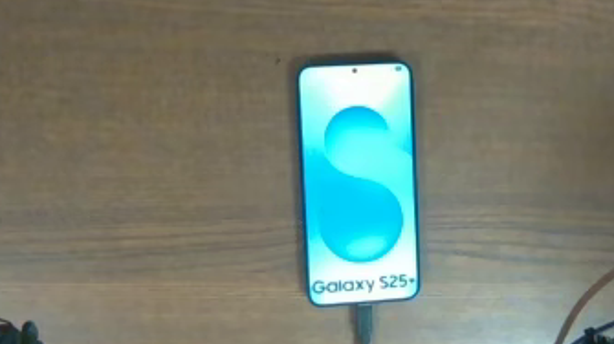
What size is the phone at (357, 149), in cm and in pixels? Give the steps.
Actual span ≈ 15.7 cm
Opposite edges: (354, 64), (365, 302)
Span in the image = √((365 - 354)² + (302 - 64)²) = 238 px
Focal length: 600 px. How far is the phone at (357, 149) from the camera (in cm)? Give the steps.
Distance = focal length · actual span / span in the image = 600 · 15.7 / 238 = 39.6 cm
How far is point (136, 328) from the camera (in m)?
0.388
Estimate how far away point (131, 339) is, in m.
0.388
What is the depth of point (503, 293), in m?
0.415
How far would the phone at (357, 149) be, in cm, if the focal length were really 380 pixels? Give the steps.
Distance = focal length · actual span / span in the image = 380 · 15.7 / 238 = 25.1 cm
